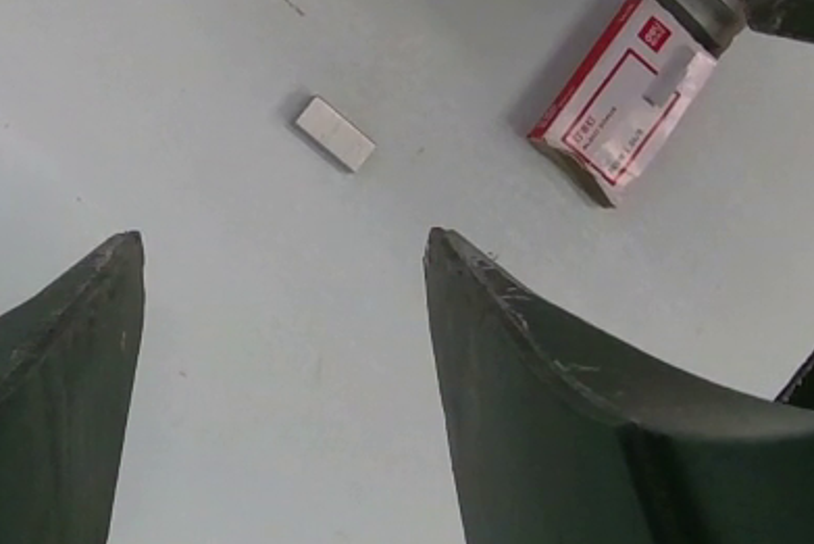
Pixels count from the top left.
the red-and-white box measured width: 43 millimetres
length estimate for the red-and-white box: 69 millimetres
depth to the red-and-white box: 295 millimetres
